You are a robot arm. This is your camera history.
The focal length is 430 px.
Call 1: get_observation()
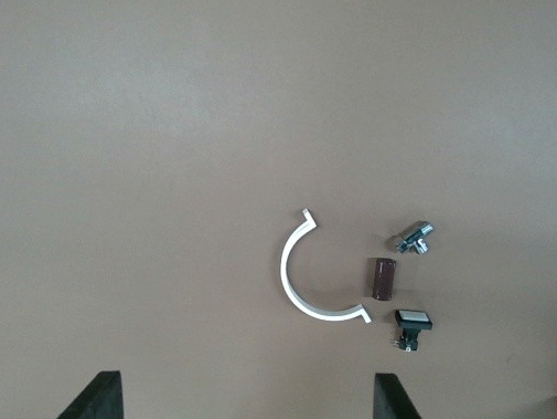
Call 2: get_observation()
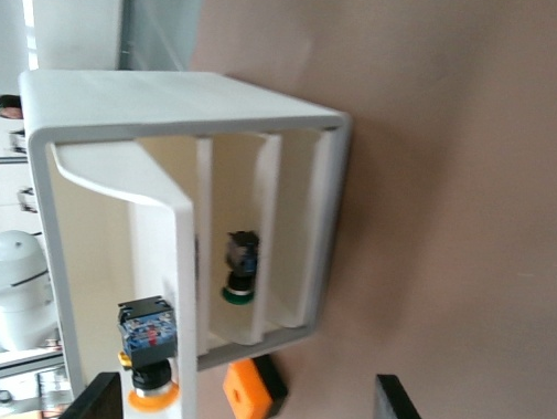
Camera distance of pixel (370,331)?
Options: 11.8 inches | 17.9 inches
17.9 inches
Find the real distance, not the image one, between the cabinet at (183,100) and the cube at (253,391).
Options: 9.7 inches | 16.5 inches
16.5 inches
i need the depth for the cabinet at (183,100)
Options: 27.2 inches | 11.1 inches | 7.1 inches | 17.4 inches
17.4 inches
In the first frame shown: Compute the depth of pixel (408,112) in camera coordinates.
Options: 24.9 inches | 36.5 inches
24.9 inches
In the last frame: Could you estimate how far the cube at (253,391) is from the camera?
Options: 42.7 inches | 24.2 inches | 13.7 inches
24.2 inches
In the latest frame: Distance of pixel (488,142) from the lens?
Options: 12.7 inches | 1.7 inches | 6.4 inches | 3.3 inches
12.7 inches
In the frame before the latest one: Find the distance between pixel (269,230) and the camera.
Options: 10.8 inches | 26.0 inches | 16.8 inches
26.0 inches
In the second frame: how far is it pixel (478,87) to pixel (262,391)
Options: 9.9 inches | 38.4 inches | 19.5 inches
19.5 inches
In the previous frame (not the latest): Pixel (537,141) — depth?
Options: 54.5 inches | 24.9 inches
24.9 inches
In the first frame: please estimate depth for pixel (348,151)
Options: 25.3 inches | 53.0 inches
25.3 inches
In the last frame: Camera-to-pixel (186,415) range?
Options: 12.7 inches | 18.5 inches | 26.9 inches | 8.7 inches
12.7 inches
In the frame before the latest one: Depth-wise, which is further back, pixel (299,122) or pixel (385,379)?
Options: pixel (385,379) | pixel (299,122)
pixel (299,122)
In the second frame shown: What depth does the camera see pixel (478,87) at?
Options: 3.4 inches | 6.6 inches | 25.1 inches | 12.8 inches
12.8 inches
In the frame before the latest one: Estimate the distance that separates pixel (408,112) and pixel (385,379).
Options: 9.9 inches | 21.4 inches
21.4 inches
